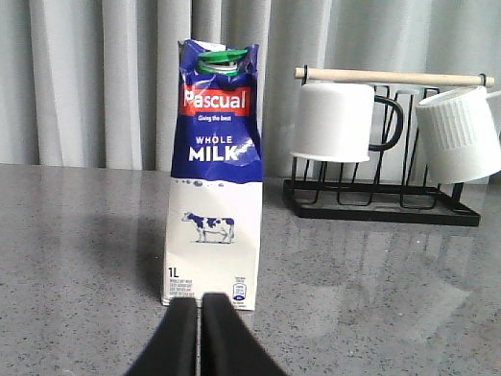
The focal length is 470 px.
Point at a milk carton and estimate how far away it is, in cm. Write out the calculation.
Location: (215, 183)
Endpoints: (170, 172), (262, 177)
Size in pixels = √((262 − 170)² + (177 − 172)²) = 92 px
True size ≈ 6.5 cm
Distance = focal length × true size / size in pixels = 470 × 6.5 / 92 = 33.2 cm
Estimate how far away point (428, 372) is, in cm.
30.9
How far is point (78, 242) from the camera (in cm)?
47.6
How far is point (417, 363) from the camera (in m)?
0.318
